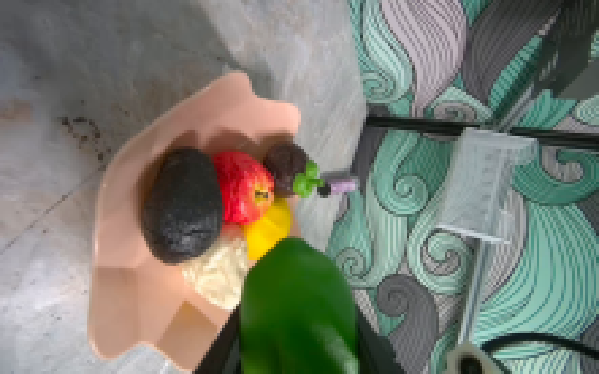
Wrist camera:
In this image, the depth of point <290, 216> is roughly 26.6 cm.
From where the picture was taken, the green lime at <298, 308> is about 7.0 cm away.
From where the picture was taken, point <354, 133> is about 67.2 cm away.
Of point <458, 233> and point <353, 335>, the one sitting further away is point <458, 233>.
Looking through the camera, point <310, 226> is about 52.1 cm away.
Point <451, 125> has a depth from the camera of 68.2 cm.
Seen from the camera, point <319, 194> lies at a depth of 50.8 cm.
